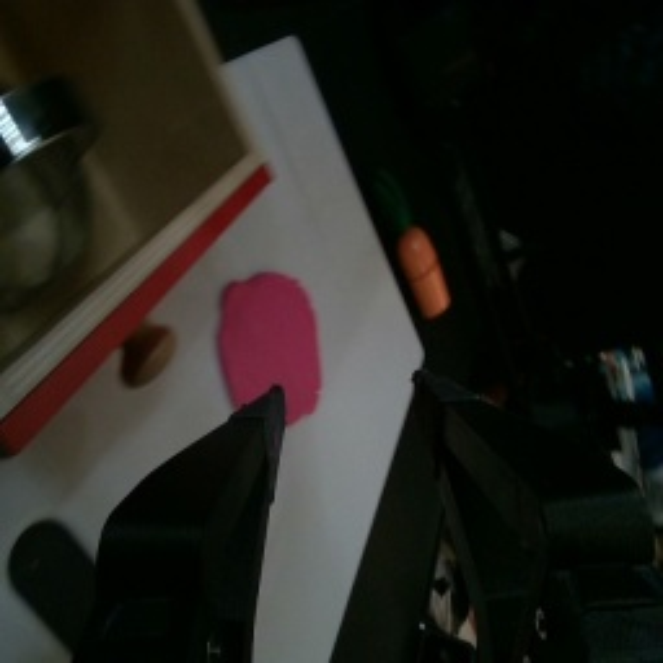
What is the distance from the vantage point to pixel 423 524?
38.1 cm

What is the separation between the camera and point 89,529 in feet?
0.55

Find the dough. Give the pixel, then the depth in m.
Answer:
[270,345], 0.258 m

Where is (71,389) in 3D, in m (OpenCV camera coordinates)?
(-0.057, 0.009, 0.088)

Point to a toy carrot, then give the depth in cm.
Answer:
(423, 268), 40.9 cm

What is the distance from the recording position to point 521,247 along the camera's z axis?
2.392ft

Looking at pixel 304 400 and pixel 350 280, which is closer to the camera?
pixel 304 400

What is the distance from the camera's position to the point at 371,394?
347 mm

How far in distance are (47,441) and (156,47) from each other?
12.3 cm

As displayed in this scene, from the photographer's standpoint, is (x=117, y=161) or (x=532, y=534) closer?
(x=532, y=534)

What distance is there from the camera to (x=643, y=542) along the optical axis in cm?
7.1

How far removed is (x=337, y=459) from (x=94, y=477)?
167 mm

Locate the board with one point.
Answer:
(325,208)

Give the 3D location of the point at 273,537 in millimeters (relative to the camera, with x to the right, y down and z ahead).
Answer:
(-35, 92, 240)

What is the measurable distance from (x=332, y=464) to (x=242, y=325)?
105 mm

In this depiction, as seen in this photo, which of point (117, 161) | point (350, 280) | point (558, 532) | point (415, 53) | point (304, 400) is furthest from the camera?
point (415, 53)

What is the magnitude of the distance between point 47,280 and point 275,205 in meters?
0.16

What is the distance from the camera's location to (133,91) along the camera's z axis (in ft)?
0.52

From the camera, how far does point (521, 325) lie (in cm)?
72.8

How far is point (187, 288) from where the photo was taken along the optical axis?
224 mm
